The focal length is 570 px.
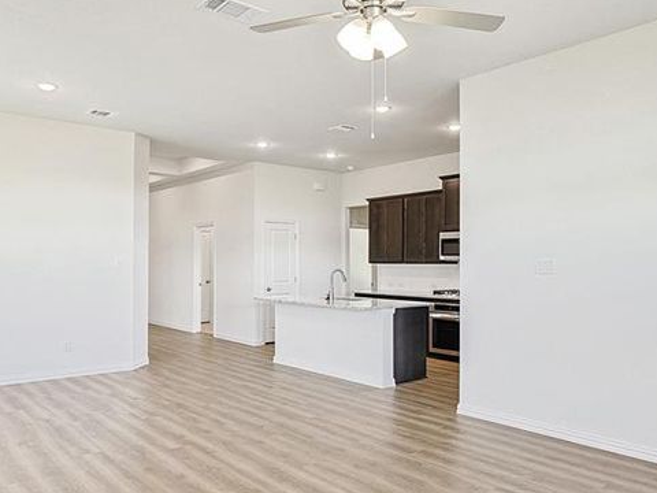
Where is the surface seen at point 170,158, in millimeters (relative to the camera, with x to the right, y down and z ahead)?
(-2711, -1511, 10006)

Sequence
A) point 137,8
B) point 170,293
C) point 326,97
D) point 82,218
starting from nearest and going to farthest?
point 137,8
point 326,97
point 82,218
point 170,293

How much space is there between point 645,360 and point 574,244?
0.96 metres

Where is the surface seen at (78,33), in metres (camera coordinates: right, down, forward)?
(-1.74, -1.49, 4.13)

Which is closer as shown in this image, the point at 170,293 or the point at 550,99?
the point at 550,99

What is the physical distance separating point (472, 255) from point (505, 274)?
36 cm

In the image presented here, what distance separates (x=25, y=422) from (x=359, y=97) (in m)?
4.19

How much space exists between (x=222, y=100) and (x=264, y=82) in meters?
0.72

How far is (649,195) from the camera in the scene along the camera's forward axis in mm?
3786

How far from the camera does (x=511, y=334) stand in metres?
4.55

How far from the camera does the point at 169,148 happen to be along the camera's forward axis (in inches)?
321

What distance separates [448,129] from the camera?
6.94 meters

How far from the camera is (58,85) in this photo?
534cm

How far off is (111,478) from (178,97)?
11.8ft

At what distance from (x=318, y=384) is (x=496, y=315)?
7.77 ft

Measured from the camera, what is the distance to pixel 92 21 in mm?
3920

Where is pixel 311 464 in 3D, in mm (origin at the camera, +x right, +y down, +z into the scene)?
(-108, 1450, 3708)

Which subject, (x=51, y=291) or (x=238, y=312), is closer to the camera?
(x=51, y=291)

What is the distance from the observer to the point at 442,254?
26.9 feet

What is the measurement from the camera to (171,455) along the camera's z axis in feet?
12.9

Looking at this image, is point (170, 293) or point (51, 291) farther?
point (170, 293)

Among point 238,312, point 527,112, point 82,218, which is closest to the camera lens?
point 527,112

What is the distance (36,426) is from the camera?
184 inches
